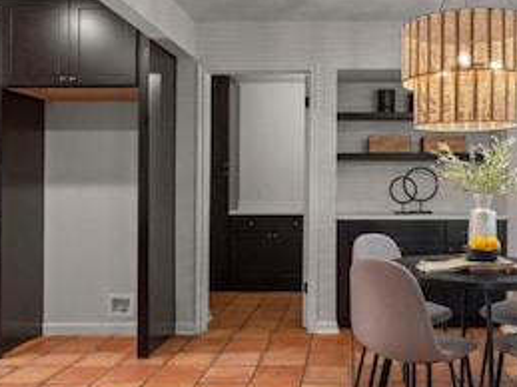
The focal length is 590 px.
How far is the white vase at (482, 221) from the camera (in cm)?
303.1
